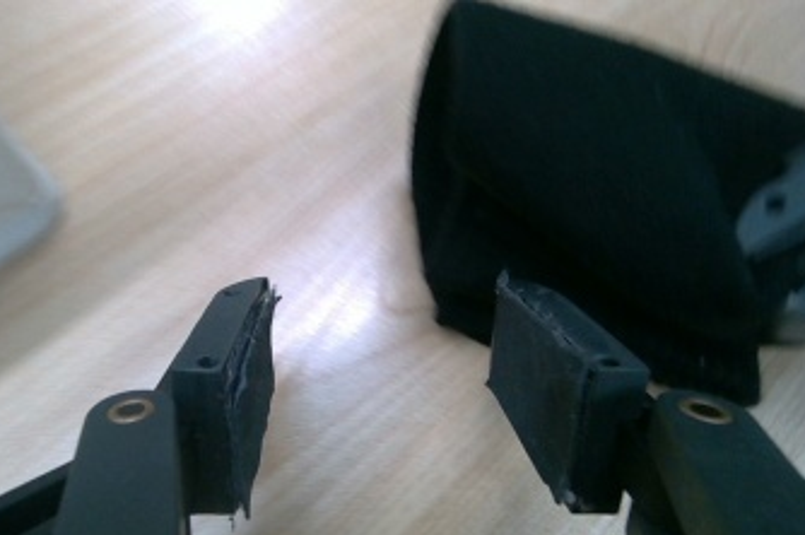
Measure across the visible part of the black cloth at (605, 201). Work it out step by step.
Physical size ≈ 6.3 cm
Edges: (413, 156), (734, 232)
Size in pixels = √((734 - 413)² + (232 - 156)²) = 330 px
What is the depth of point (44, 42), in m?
0.16
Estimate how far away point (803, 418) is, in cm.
12.1
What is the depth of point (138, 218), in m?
0.14
